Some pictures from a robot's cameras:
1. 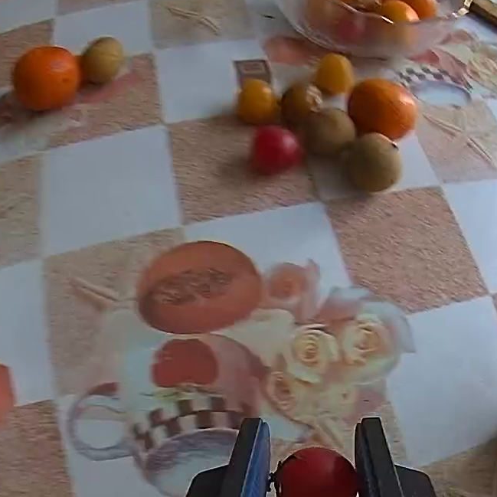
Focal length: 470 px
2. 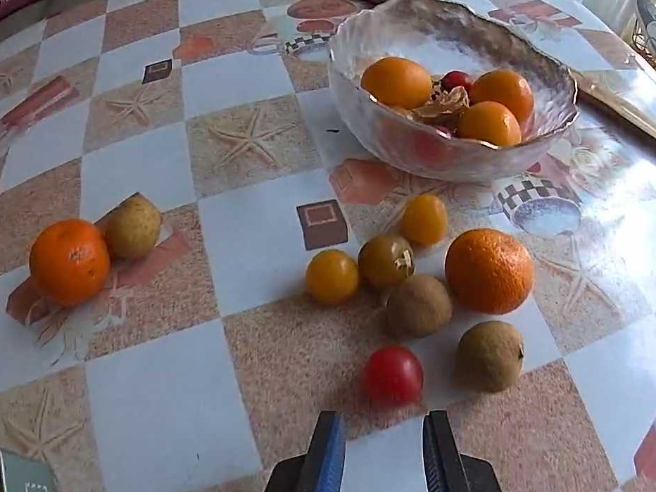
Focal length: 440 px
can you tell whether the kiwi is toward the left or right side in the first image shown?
Right

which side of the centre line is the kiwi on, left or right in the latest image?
Right

